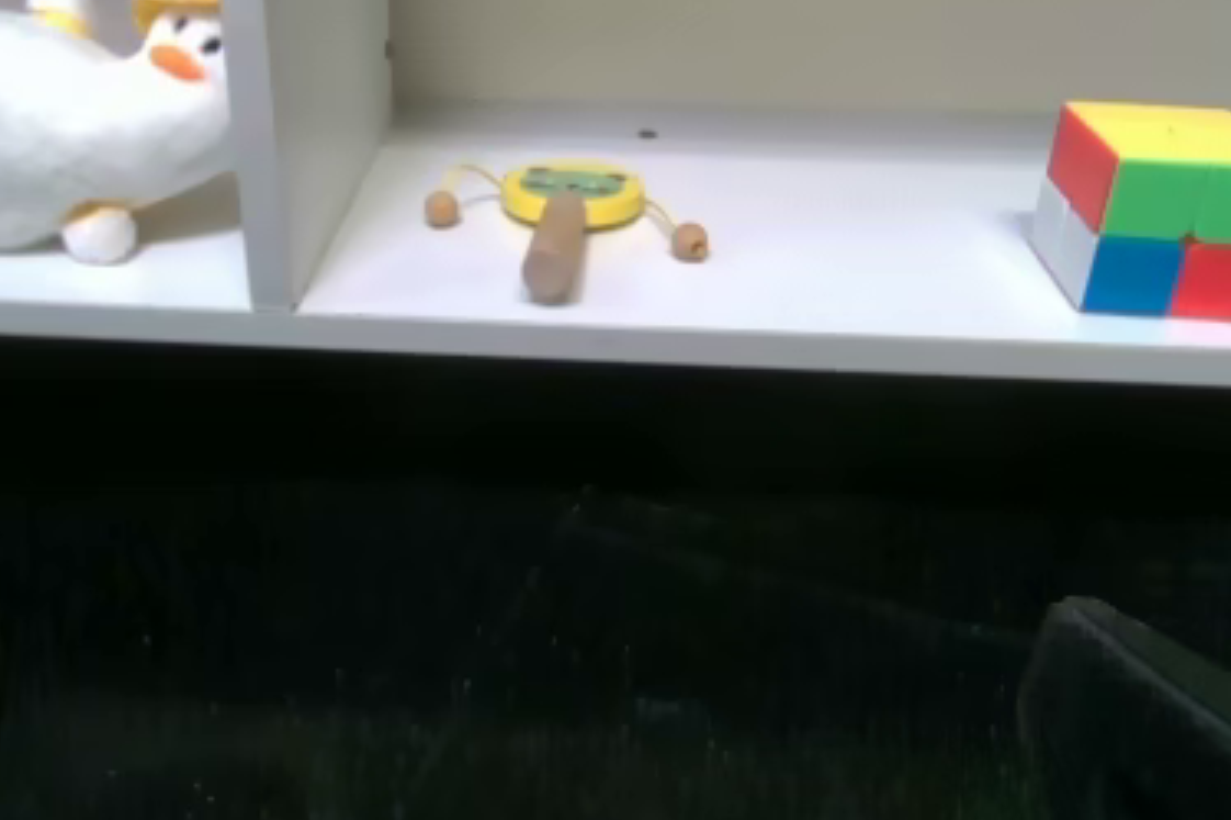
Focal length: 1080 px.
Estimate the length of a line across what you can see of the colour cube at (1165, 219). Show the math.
True size ~ 6.4 cm
Edges: (1159, 313), (1173, 106)
Size in the image = sqrt((1173 - 1159)**2 + (313 - 106)**2) = 207 px
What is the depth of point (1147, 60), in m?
0.46
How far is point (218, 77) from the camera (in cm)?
33.2
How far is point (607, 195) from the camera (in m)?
0.38
